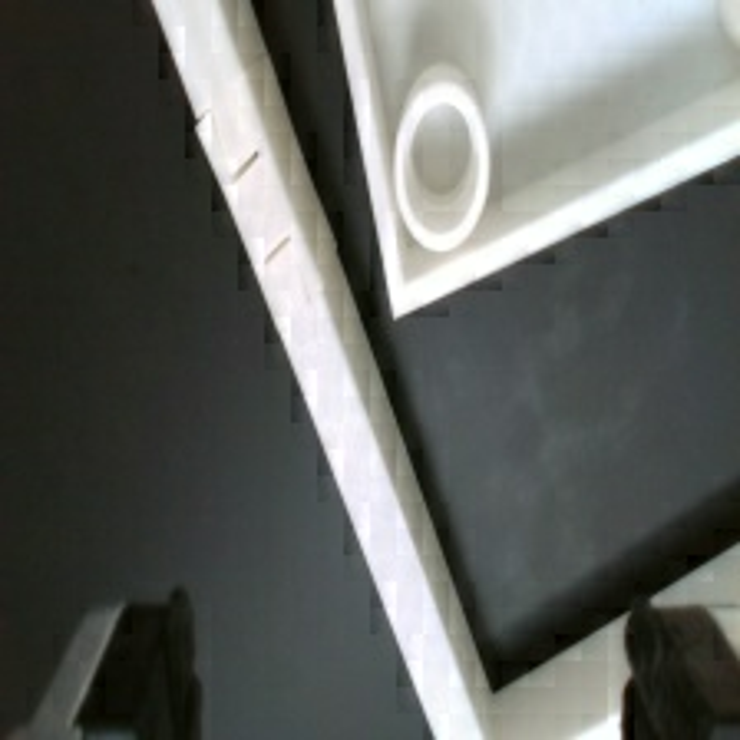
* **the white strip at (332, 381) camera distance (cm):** 20.2
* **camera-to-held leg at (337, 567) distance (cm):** not in view
